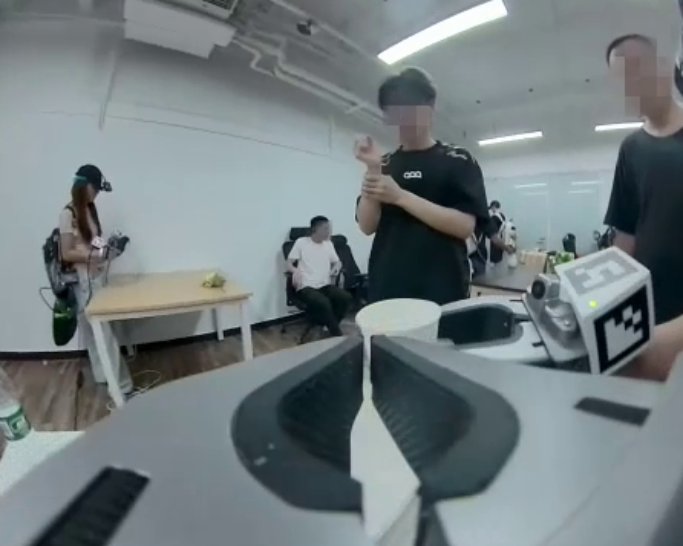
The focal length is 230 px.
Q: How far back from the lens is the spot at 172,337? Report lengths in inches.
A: about 78.6 in
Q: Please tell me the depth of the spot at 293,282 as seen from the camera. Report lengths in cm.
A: about 239.1 cm
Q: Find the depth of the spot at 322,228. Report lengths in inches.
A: about 93.9 in
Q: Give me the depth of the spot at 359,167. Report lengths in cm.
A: about 318.7 cm
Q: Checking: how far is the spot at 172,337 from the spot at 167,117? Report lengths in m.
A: about 2.046 m
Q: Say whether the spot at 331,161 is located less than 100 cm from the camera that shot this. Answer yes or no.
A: no
